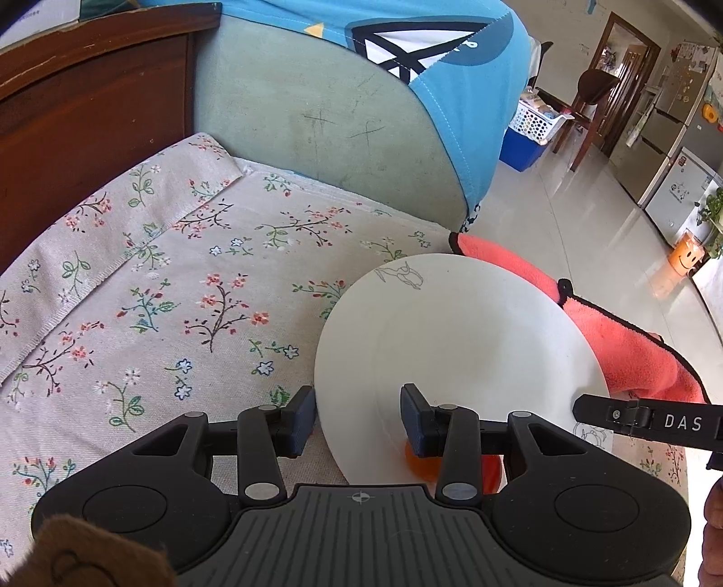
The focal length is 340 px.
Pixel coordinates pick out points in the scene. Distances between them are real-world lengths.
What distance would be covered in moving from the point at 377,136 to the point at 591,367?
26.5 cm

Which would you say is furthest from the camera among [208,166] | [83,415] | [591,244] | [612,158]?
[612,158]

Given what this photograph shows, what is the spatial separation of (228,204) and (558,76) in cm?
433.2

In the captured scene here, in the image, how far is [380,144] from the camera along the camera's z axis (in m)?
0.284

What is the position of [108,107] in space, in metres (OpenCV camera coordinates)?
(-0.200, -0.162, 0.172)

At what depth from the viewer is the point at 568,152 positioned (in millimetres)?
2011

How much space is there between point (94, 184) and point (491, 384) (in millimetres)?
333

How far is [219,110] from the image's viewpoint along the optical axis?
28.9 cm

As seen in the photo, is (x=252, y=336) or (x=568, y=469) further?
(x=252, y=336)

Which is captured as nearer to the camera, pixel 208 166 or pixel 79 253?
pixel 79 253

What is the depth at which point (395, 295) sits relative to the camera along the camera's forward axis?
206mm

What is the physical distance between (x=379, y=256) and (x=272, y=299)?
102 mm

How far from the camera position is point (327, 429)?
0.148 metres

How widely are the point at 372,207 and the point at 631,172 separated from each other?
134.68 inches

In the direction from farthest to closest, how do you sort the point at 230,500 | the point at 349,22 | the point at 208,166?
the point at 208,166 → the point at 349,22 → the point at 230,500

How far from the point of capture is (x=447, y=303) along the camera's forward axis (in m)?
0.214

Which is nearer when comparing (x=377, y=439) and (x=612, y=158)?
(x=377, y=439)

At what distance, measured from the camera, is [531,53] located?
0.664 ft

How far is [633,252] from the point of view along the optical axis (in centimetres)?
135.9

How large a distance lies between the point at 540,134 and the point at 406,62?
1475 millimetres

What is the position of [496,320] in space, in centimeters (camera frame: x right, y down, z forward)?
(9.0, 0.6, 21.5)

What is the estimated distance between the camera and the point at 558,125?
4.088 feet

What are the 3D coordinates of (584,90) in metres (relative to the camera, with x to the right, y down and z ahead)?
(1.546, -1.544, 1.576)
